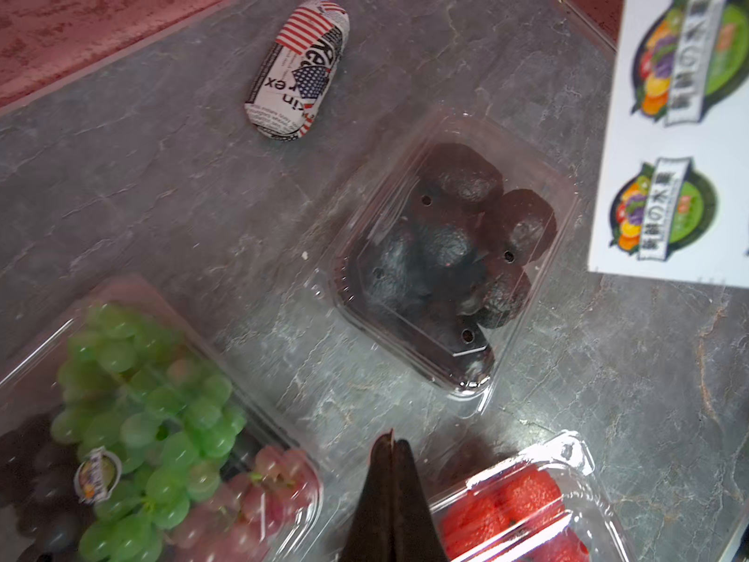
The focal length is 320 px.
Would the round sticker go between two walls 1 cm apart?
nope
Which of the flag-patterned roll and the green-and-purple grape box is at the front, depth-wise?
the green-and-purple grape box
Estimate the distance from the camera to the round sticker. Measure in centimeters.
16.5 cm
